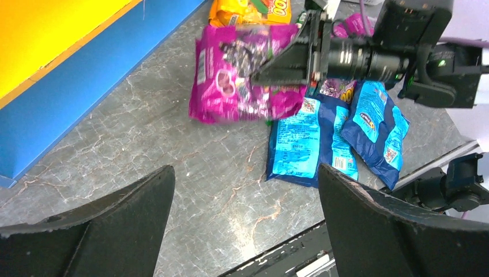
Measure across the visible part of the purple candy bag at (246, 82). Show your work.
True span ≈ 13.4 cm
Edge pixels: (246, 26), (247, 120)
Span in pixels = sqrt((247 - 246)^2 + (120 - 26)^2) = 94 px
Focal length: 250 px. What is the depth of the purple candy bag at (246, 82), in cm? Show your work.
Depth = focal length * true span / span in pixels = 250 * 13.4 / 94 = 35.6 cm
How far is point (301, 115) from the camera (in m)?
0.455
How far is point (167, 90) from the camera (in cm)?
44.0
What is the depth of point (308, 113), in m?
0.458
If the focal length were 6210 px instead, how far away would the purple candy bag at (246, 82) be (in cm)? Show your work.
Depth = focal length * true span / span in pixels = 6210 * 13.4 / 94 = 885.3 cm
